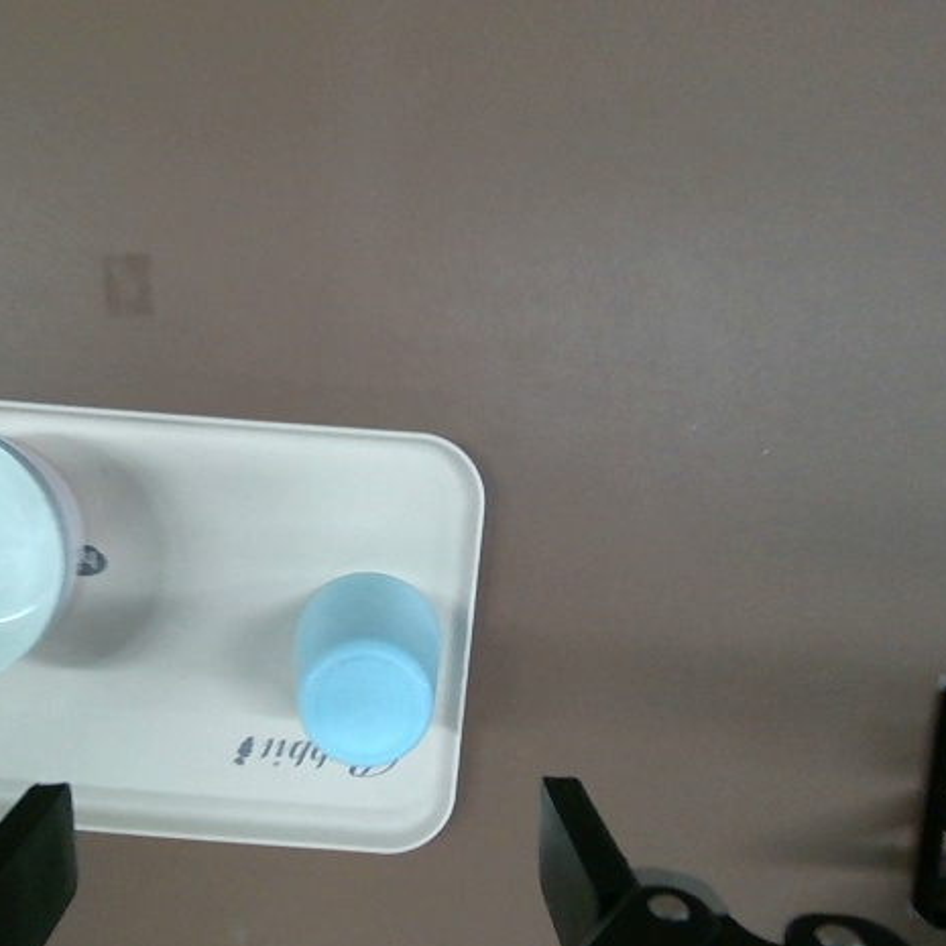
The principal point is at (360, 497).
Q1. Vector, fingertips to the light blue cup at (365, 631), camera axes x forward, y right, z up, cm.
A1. (17.0, 1.2, 0.5)

